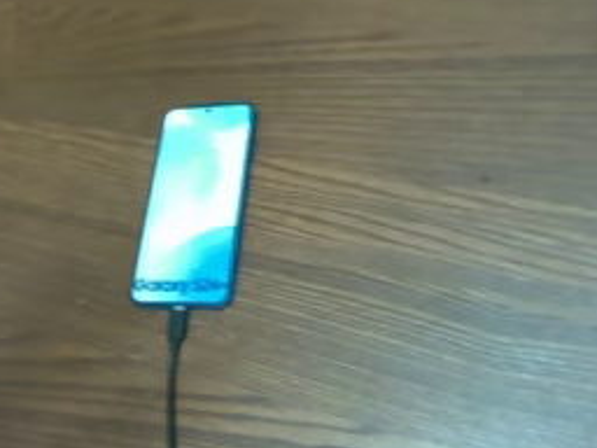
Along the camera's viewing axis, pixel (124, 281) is 55.5 cm out.
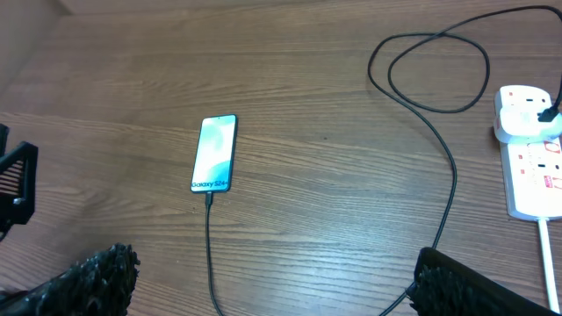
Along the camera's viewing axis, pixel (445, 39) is 53.4 cm out.
